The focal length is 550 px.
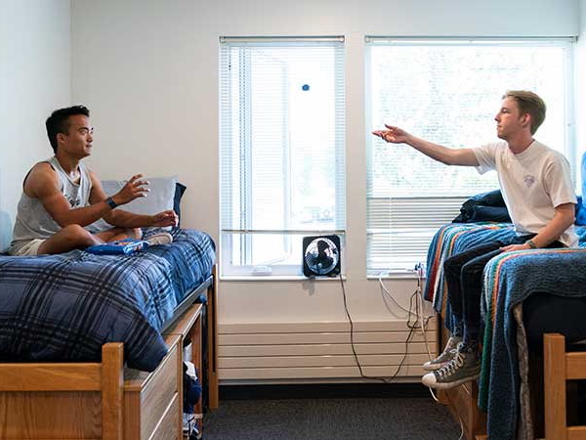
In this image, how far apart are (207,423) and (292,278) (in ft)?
2.98

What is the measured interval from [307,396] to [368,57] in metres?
2.01

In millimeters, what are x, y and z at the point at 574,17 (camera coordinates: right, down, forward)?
(1671, -1202, 3177)

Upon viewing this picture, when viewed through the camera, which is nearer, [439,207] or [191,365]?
[191,365]

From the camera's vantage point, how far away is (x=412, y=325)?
312 centimetres

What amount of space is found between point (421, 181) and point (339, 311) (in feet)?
3.01

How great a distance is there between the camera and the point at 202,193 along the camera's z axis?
3225 mm

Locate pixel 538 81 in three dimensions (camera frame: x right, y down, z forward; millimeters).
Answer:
(1490, -838, 3261)

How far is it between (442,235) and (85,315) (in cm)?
190

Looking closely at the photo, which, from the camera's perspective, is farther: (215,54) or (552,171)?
(215,54)

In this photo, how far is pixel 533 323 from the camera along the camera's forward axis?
67.0 inches

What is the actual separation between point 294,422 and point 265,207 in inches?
48.4

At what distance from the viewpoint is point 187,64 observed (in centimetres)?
323

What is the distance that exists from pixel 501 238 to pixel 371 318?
106 cm

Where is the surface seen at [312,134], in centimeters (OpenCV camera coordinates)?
(12, -51, 328)

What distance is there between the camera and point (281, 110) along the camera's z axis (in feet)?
10.8

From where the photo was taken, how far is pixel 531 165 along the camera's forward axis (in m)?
2.28

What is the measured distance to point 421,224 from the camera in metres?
3.27

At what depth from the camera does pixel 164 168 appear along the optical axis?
3238 mm

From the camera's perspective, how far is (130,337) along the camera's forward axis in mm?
1461

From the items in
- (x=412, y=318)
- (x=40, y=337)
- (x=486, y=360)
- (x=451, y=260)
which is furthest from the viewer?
(x=412, y=318)

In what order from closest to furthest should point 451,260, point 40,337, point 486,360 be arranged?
point 40,337 → point 486,360 → point 451,260

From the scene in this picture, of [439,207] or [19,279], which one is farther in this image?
[439,207]
